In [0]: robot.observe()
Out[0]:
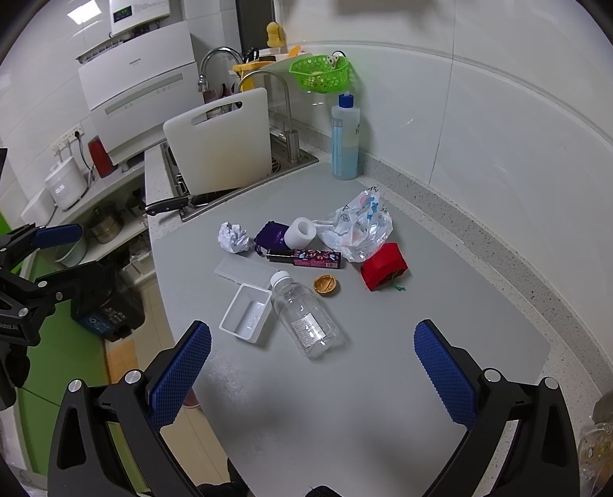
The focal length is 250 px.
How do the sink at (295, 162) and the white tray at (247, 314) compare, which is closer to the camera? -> Should be the white tray.
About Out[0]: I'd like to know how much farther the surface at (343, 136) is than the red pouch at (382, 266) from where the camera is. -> Estimated 14.5 centimeters.
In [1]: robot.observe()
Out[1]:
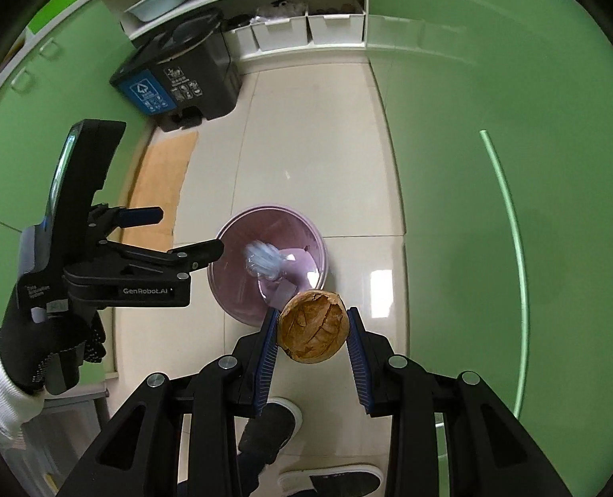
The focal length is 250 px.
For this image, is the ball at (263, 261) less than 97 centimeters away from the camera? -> Yes.
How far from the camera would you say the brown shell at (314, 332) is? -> Somewhere near 11.1 centimeters.
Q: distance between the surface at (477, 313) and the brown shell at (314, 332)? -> About 21.4 centimeters, straight-line.
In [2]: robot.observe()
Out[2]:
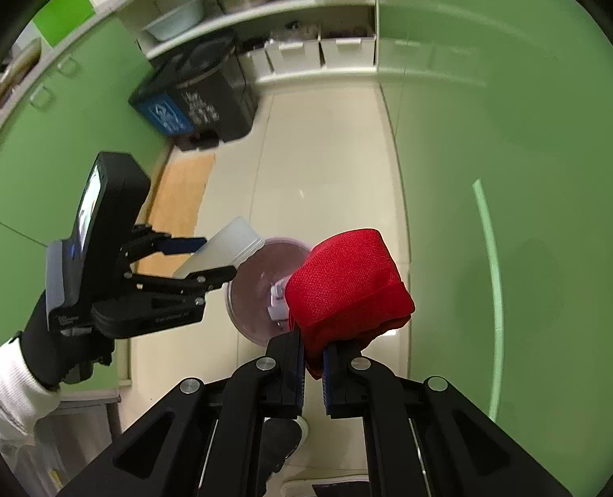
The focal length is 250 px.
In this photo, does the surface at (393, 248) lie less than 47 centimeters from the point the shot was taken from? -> No.
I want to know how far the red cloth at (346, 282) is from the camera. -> I'd estimate 9.0 centimeters.
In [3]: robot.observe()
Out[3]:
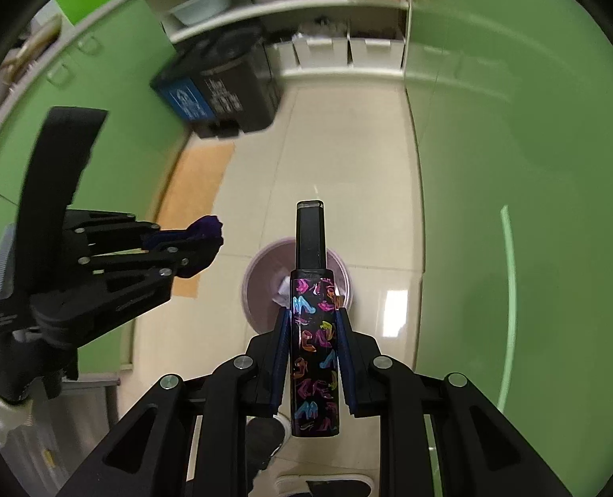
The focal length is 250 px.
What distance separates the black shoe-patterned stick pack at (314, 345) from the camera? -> 10.3 centimeters, roughly.
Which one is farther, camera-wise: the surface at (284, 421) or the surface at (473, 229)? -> I'd go with the surface at (284, 421).
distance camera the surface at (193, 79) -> Approximately 58.7 centimeters.
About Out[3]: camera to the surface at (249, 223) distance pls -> Roughly 73.9 centimeters from the viewpoint.
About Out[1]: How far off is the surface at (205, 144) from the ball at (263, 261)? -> 52.7 centimeters
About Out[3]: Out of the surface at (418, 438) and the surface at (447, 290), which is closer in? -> Should be the surface at (418, 438).
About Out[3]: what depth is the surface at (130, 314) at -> 8.9 centimeters, roughly.
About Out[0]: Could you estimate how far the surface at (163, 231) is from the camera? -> The surface at (163, 231) sits about 51.7 centimeters away.
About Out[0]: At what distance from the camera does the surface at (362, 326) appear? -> Maybe 33.7 centimeters.
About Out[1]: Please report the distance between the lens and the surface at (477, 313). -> Depth: 21.6 centimeters.
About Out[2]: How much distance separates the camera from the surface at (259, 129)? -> Looks like 85.6 centimeters.
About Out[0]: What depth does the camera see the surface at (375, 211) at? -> About 38.4 centimeters.
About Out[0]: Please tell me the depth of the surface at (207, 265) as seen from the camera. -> Around 43.5 centimeters.
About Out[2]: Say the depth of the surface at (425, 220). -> Roughly 46.4 centimeters.
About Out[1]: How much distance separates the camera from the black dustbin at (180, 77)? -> Roughly 56.7 centimeters from the viewpoint.
